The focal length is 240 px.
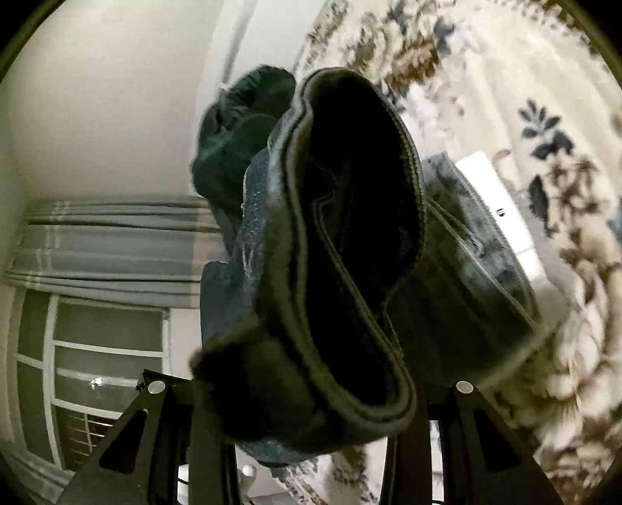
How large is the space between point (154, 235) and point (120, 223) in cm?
41.1

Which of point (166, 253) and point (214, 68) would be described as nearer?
point (214, 68)

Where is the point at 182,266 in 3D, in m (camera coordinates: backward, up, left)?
(-1.798, -0.036, 1.082)

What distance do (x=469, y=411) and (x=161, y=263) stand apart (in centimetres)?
214.0

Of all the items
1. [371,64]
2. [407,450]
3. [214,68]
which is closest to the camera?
[407,450]

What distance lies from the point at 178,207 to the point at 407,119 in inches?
87.11

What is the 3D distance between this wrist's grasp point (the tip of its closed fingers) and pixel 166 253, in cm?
208.4

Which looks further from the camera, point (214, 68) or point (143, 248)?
point (143, 248)

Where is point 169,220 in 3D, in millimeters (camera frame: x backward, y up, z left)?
(-1912, 394, 1321)

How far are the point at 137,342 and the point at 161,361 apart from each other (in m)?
0.278

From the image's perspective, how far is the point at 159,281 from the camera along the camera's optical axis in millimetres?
1680

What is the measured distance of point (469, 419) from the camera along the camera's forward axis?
0.053m

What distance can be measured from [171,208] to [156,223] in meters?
0.206

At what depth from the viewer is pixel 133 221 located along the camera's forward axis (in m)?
1.749

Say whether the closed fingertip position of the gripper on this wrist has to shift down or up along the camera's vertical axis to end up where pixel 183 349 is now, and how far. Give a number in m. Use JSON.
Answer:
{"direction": "down", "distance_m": 0.646}

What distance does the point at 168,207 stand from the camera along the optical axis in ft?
6.378

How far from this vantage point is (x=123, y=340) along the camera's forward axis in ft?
4.844

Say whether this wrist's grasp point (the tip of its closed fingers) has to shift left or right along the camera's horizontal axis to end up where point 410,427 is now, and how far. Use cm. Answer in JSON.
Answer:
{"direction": "right", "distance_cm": 2.9}

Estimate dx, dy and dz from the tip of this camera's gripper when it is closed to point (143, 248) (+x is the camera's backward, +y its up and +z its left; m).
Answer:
(-1.589, 0.159, 1.485)

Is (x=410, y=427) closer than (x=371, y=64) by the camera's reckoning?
Yes

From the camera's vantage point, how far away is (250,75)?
103.8 cm

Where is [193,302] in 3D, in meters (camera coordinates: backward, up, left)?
(-1.731, -0.319, 0.954)

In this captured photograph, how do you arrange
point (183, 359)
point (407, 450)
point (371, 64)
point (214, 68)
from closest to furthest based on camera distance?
point (407, 450), point (371, 64), point (214, 68), point (183, 359)

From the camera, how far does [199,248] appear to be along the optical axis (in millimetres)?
1915

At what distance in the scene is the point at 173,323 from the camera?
165.1 centimetres

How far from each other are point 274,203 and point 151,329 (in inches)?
83.30

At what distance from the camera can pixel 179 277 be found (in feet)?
5.750
